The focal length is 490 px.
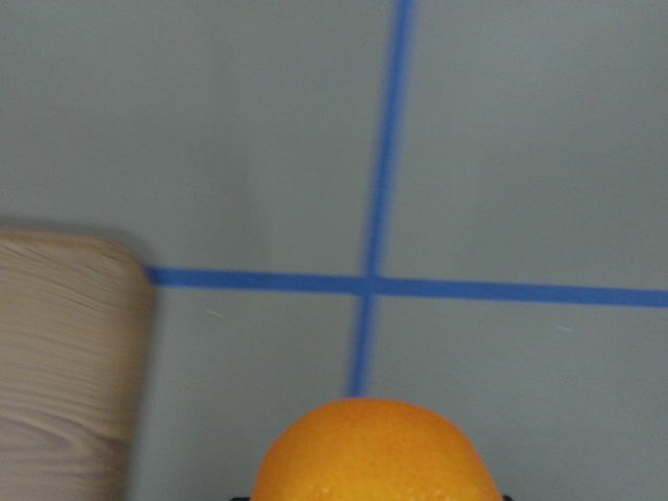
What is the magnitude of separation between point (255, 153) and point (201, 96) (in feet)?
0.124

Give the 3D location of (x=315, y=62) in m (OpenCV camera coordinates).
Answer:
(-0.009, -0.096, 0.245)

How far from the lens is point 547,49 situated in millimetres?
257

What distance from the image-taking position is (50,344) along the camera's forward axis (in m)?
0.244

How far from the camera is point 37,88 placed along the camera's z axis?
23.2cm

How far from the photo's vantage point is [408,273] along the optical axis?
0.856ft

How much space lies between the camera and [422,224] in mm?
259

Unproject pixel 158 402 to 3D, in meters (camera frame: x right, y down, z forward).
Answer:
(-0.092, 0.078, 0.253)

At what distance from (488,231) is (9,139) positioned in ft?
0.806

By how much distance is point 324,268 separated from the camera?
0.256 meters

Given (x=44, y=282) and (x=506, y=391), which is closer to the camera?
(x=44, y=282)

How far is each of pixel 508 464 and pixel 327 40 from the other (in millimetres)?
254

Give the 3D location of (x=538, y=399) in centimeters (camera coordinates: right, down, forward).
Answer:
(11.6, 8.3, 27.7)

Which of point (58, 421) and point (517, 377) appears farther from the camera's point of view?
point (517, 377)

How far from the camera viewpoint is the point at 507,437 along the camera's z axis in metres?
0.277

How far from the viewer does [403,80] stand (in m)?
0.250

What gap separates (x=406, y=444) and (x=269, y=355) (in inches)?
5.32

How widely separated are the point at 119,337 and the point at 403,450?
17.4cm

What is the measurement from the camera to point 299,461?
0.129m

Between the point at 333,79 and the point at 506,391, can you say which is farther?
the point at 506,391

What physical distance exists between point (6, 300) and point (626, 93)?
13.40 inches
